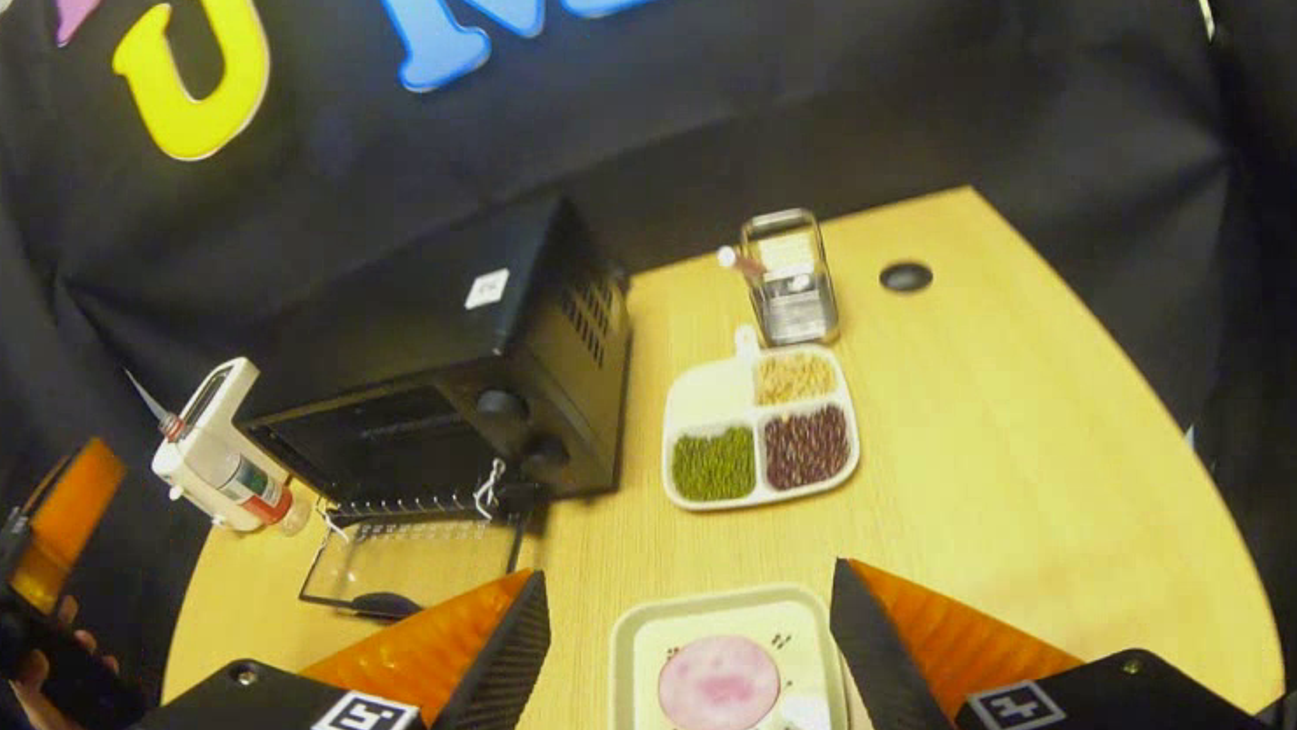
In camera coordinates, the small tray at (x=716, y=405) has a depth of 482 millimetres.
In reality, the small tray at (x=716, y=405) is 161 millimetres wide.
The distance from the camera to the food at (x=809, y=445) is 421 millimetres.
